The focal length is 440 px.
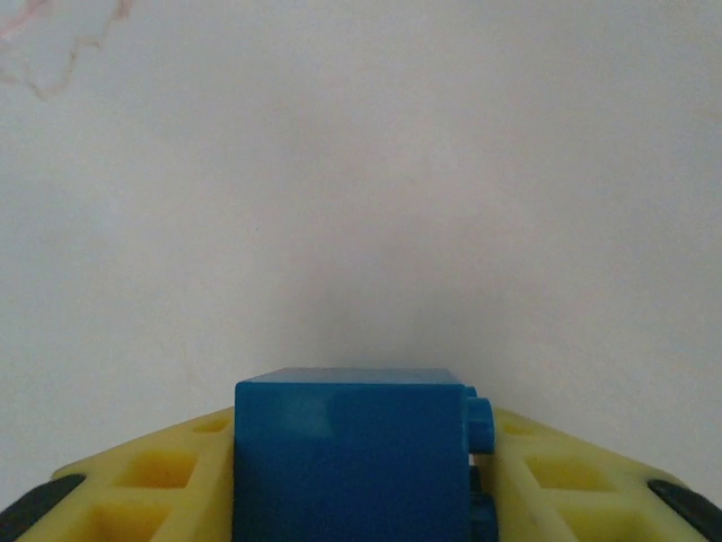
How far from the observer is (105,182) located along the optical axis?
0.153 meters

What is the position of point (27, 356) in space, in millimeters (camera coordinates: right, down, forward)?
(-113, 29, 150)

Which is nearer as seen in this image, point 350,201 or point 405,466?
point 405,466

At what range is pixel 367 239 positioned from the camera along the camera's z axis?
0.430ft

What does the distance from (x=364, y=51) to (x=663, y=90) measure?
0.282 feet

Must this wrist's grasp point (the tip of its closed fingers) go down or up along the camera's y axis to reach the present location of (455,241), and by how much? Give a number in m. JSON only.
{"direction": "up", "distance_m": 0.042}

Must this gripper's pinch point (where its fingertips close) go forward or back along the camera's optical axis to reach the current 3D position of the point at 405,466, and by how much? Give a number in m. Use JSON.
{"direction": "back", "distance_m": 0.021}

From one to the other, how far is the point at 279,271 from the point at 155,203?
5.1cm

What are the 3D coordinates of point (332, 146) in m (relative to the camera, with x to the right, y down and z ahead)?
(-0.008, -0.039, 0.137)

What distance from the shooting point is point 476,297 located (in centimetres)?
12.3

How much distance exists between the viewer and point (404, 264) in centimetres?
12.8

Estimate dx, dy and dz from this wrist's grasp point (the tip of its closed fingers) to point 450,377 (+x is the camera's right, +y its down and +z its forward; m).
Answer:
(0.017, -0.012, -0.006)

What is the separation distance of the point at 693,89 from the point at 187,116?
5.95 inches

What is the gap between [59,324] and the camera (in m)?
0.149

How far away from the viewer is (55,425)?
0.473 ft

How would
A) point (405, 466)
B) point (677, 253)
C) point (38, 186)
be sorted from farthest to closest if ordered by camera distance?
point (38, 186) > point (677, 253) > point (405, 466)

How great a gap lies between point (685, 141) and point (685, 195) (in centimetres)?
1.5

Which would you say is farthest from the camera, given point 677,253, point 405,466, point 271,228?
point 271,228

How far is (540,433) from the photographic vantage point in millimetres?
79

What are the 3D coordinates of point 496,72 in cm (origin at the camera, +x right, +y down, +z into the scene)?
(4.1, -5.8, 13.0)

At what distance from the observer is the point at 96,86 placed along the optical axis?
159 millimetres

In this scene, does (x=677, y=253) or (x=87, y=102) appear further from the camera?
(x=87, y=102)

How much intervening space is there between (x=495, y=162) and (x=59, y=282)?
0.488ft

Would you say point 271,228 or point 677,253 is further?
point 271,228

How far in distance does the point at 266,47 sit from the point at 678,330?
14.7 centimetres

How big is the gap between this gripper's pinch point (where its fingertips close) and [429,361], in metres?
0.035

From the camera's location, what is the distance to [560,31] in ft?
0.418
